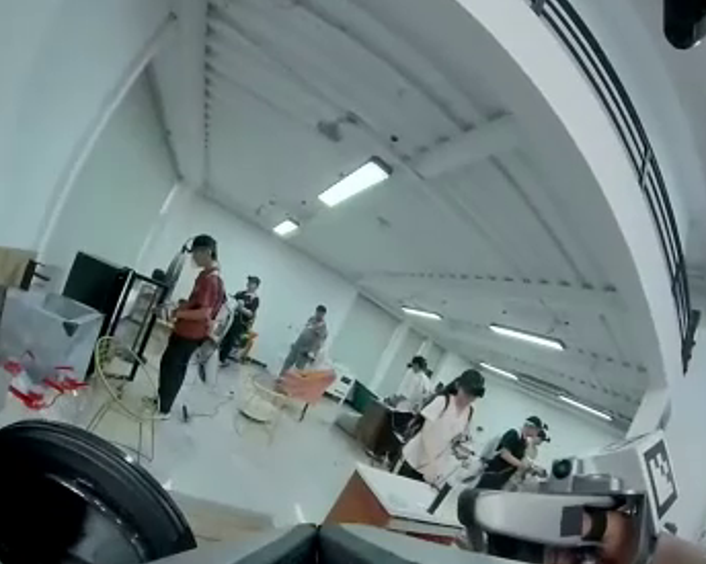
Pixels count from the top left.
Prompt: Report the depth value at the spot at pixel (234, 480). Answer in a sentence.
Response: In this image, the depth of the spot at pixel (234, 480) is roughly 5.9 feet.

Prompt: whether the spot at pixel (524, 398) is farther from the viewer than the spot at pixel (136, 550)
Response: Yes

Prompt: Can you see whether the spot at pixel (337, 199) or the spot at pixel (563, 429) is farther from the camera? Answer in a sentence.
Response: For the spot at pixel (337, 199) versus the spot at pixel (563, 429), the deeper object is the spot at pixel (563, 429).

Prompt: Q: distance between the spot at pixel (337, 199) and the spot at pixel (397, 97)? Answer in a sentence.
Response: The spot at pixel (397, 97) lies at a distance from the spot at pixel (337, 199) of about 4.7 feet.

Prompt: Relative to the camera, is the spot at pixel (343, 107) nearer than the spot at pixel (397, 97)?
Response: No

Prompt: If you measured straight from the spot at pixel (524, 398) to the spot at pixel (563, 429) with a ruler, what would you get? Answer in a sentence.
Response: Measured in 3D, the distance from the spot at pixel (524, 398) to the spot at pixel (563, 429) is 2.8 feet.

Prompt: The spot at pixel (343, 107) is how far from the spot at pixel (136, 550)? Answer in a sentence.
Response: The distance separating the spot at pixel (136, 550) and the spot at pixel (343, 107) is roughly 9.2 feet.

